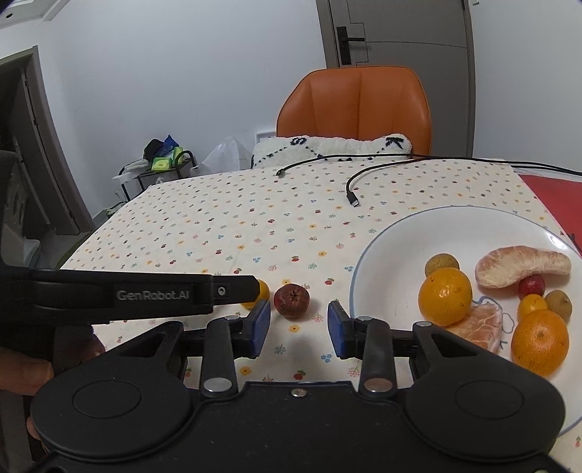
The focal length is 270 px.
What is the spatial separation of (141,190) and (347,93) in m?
1.880

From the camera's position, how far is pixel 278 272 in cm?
25.0

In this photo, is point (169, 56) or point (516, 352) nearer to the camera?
point (516, 352)

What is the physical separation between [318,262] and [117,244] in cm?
30.6

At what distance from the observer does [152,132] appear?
178.9cm

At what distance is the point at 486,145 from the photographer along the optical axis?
1.184m

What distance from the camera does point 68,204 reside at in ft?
6.837

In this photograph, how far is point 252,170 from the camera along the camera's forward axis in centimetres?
48.8

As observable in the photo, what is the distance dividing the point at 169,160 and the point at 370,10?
5.198ft

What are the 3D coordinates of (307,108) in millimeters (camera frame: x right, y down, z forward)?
(50, -399, 790)

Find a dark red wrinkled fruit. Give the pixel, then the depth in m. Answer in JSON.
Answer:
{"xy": [291, 301], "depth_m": 0.195}

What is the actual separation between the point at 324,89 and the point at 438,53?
39.71 inches

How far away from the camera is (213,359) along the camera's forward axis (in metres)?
0.067

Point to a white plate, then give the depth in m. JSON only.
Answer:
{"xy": [401, 255], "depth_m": 0.203}

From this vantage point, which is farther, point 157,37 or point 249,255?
point 157,37

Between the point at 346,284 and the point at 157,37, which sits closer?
the point at 346,284

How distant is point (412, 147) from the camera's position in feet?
2.035

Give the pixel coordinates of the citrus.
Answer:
(263, 293)

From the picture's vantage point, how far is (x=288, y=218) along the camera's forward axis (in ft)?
1.068

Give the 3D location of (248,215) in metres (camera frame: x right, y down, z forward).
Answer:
(-0.055, -0.026, 0.349)
